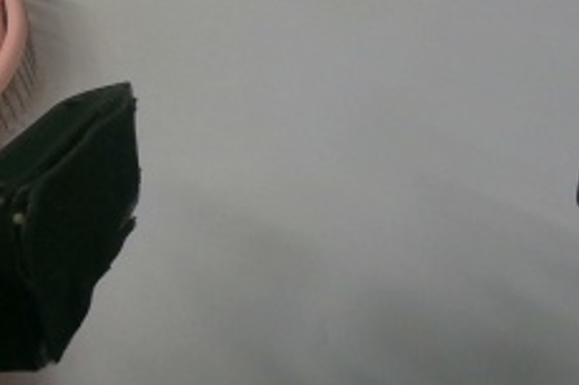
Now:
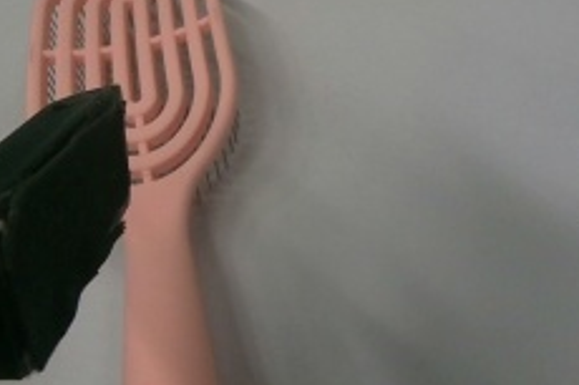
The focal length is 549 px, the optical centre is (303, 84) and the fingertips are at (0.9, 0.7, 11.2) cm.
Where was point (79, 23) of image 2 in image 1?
out of view
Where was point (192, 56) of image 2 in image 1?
out of view
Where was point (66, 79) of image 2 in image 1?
out of view
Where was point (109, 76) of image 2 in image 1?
out of view
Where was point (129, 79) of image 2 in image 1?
out of view
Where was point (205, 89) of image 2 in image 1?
out of view
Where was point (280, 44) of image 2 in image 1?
[88, 21]
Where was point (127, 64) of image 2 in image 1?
out of view
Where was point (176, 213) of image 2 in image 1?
out of view
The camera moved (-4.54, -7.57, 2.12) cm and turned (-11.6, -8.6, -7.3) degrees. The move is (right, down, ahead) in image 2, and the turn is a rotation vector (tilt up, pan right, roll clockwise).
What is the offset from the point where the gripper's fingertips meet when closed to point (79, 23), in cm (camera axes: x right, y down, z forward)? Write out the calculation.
In image 1: out of view, so can't triangulate
Estimated depth: about 21.4 cm
Right of the camera = (x - centre x) * depth / focal length = (79 - 303) * 21.4 / 549 = -8.7 cm
Down from the camera = (y - centre y) * depth / focal length = (23 - 84) * 21.4 / 549 = -2.4 cm
From the fingertips = (right, down, depth) - fingertips = (-8.7, -2.4, 21.4) - (0.9, 0.7, 11.2) = (-9.6, -3.1, 10.2) cm
Is that point where the fingertips would close? no
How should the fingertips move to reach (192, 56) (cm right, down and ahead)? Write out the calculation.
In image 1: out of view, so can't triangulate
Estimated depth: about 19.8 cm
Right of the camera = (x - centre x) * depth / focal length = (192 - 303) * 19.8 / 549 = -4.0 cm
Down from the camera = (y - centre y) * depth / focal length = (56 - 84) * 19.8 / 549 = -1.0 cm
From the fingertips = (right, down, depth) - fingertips = (-4.0, -1.0, 19.8) - (0.9, 0.7, 11.2) = (-4.9, -1.7, 8.6) cm
Is that point where the fingertips would close? no
